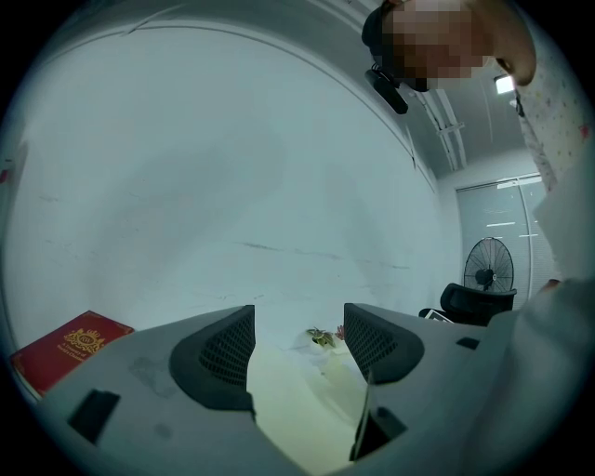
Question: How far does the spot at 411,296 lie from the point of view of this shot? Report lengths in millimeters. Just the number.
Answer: 825

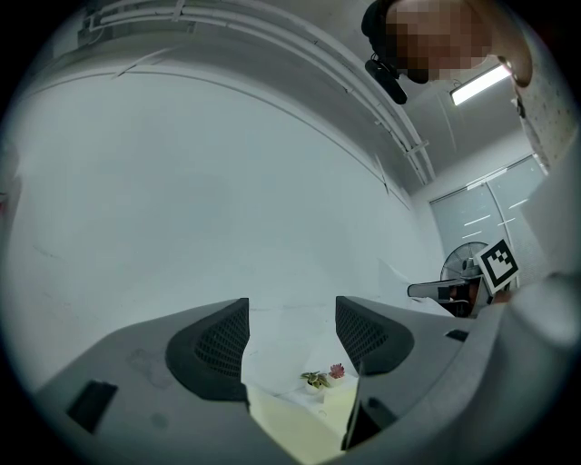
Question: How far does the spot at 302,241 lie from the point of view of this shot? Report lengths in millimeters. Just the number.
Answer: 502

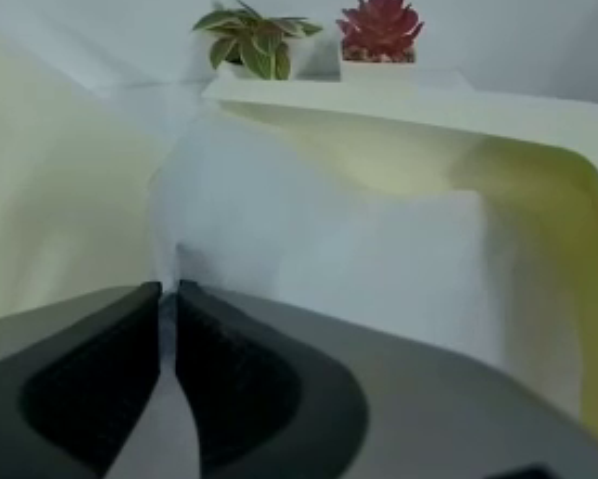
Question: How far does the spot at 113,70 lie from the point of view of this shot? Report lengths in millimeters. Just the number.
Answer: 259

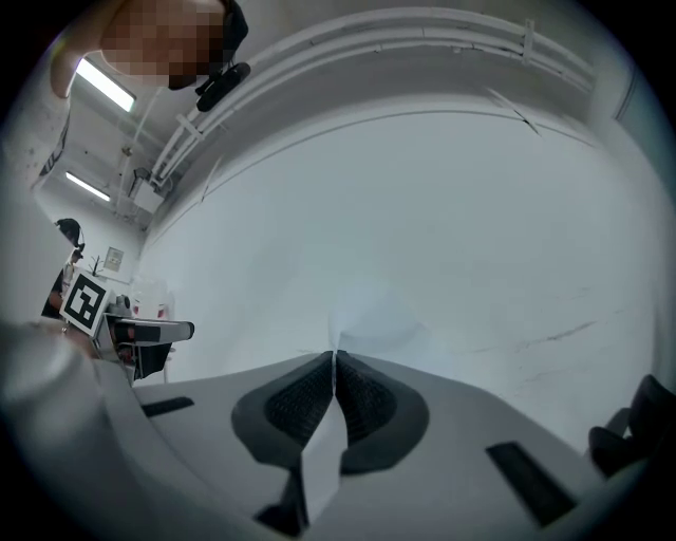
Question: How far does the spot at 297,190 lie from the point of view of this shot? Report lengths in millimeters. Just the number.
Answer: 658

